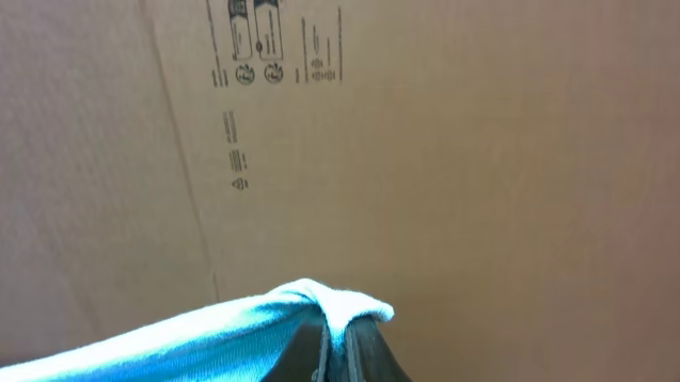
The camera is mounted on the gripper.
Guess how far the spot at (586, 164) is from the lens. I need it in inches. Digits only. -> 13.8
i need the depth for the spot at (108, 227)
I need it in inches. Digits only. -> 13.5
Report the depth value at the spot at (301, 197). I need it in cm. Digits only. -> 34.6
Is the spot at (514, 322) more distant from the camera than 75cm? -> No.
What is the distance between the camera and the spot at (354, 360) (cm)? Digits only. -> 6.1
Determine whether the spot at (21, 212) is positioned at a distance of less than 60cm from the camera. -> Yes.
